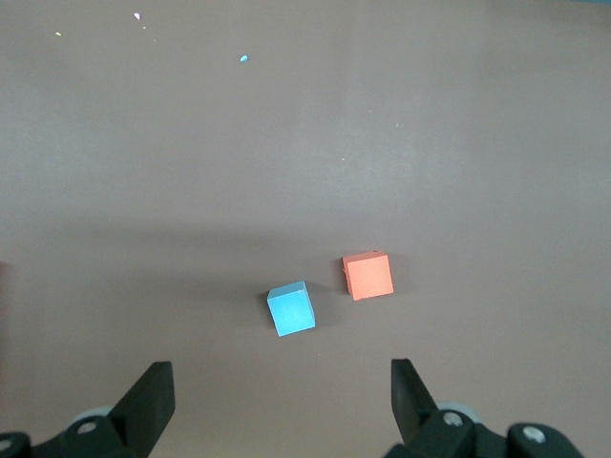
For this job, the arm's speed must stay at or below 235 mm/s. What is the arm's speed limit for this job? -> 235 mm/s
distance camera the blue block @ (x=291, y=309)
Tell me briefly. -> Roughly 559 mm from the viewpoint.
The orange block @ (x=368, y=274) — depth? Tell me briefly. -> Roughly 553 mm.
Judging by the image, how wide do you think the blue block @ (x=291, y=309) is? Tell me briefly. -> Close to 61 mm.
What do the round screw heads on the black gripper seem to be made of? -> Shiny metal
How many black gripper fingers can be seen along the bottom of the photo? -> There are two black gripper fingers.
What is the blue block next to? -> The blue block is next to an orange block.
